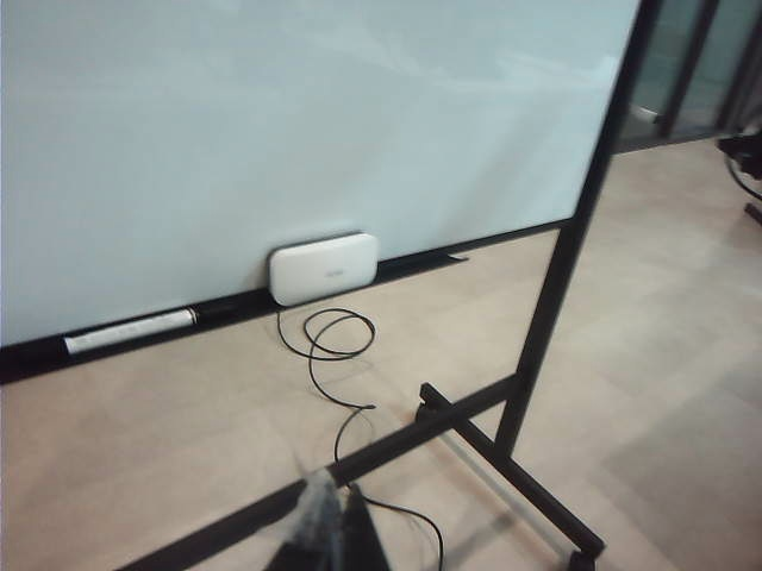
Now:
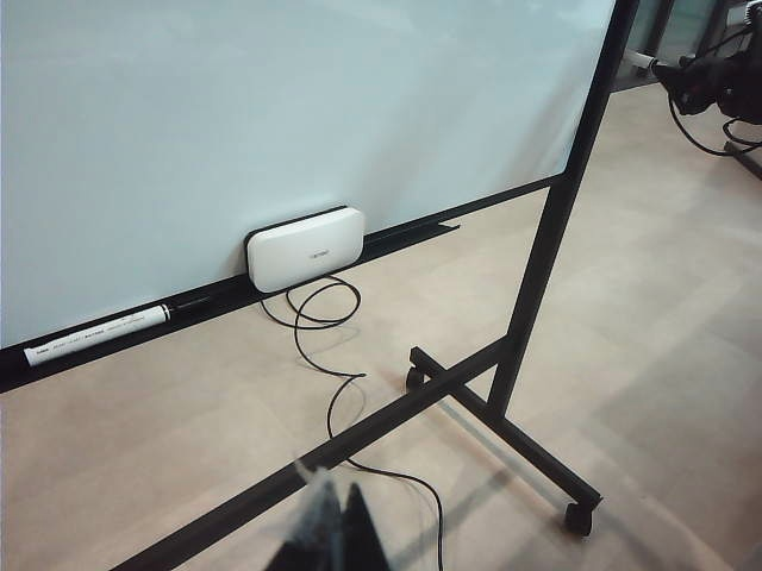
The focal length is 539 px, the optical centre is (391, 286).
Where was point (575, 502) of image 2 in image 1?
[579, 550]
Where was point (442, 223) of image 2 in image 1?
[452, 255]
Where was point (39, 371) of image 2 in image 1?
[78, 359]
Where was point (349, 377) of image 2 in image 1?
[358, 408]
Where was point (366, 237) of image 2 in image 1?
[380, 263]
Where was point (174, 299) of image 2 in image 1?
[200, 305]
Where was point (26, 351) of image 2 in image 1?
[66, 340]
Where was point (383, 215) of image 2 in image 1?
[397, 244]
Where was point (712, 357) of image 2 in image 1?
[726, 413]
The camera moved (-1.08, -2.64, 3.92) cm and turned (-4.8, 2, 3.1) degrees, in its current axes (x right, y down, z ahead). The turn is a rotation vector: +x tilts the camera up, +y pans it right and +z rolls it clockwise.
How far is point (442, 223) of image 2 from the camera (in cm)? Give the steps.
In image 1: (452, 255)
Lens distortion: small
Corrected for the turn = (452, 255) rotated by (4.8, -2, -3.1) degrees = (430, 207)
Disparity in y = 207 - 223 = -16 px
Pixels from centre = 207 - 286 = -79 px
Depth = (focal length · move down - pixels from centre · move ahead) / disparity = (539 · (-2.64) - (-79) · 3.92) / (-16) = (-1422.96 - (-309.68)) / (-16) = -1113.28 / (-16) = 69.6 cm
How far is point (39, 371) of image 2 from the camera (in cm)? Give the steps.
In image 1: (78, 359)
Lens distortion: small
Corrected for the turn = (78, 359) rotated by (4.8, -2, -3.1) degrees = (59, 332)
Disparity in y = 332 - 371 = -39 px
Pixels from centre = 332 - 286 = 46 px
Depth = (focal length · move down - pixels from centre · move ahead) / disparity = (539 · (-2.64) - 46 · 3.92) / (-39) = (-1422.96 - 180.32) / (-39) = -1603.28 / (-39) = 41.1 cm
